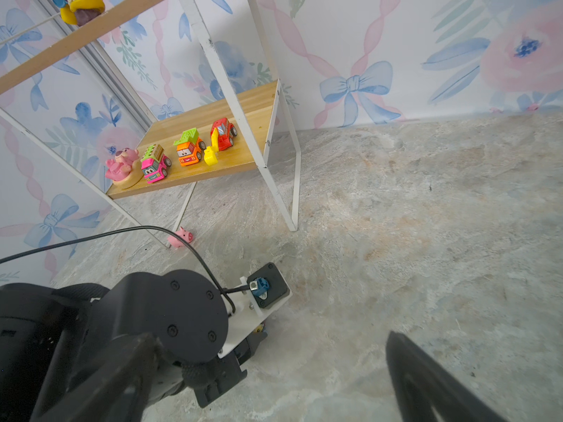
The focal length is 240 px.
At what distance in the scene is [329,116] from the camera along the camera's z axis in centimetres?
56.3

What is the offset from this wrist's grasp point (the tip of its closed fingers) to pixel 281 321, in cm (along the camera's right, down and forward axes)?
(0.4, 9.7, 24.0)

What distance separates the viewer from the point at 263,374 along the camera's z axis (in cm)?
30.3

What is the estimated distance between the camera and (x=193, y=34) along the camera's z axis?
527mm

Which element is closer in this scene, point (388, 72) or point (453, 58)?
point (453, 58)

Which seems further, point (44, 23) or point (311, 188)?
point (44, 23)

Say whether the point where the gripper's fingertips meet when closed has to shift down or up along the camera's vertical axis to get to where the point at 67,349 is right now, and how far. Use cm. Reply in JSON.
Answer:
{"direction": "down", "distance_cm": 2.7}

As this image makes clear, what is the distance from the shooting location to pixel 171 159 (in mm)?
377

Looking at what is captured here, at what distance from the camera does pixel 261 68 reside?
536 mm

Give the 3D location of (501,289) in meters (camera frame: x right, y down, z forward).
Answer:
(0.248, 0.083, 0.279)

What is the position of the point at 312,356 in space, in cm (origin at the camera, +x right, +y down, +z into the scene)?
(3.8, 17.1, 29.7)

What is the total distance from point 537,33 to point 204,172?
51.4 cm

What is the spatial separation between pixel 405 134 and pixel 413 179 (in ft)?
0.374

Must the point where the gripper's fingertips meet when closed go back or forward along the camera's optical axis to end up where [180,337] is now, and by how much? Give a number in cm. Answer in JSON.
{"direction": "forward", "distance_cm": 3.7}

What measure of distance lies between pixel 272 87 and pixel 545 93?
449 mm

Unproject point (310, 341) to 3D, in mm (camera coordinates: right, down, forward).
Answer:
(37, 159, 307)

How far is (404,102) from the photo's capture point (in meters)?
0.487

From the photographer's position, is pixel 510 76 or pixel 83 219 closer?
pixel 510 76

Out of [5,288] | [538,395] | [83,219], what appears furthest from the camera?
[83,219]

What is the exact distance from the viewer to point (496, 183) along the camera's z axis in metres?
0.353

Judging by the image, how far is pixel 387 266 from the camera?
0.332 metres

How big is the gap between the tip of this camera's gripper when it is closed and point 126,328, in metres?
0.074

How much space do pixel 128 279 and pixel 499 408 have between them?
0.332 m

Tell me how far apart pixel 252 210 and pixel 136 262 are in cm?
28.1

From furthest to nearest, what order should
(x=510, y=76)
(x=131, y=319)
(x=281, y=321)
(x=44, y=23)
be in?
(x=44, y=23) > (x=510, y=76) > (x=281, y=321) > (x=131, y=319)

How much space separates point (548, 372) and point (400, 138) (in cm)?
35.7

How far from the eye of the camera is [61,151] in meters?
0.620
